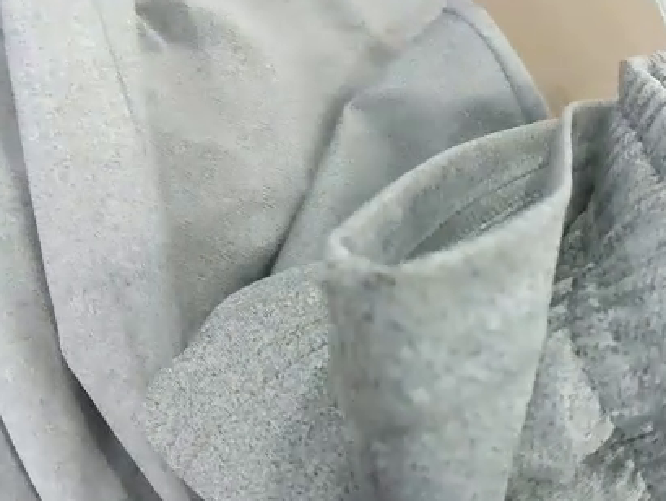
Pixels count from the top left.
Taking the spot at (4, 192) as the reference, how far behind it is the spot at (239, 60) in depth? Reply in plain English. Depth difference is 1.9in.
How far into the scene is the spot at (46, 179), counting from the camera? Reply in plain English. Around 6.1in.
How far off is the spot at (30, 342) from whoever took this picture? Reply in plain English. I'd say 6.4in.
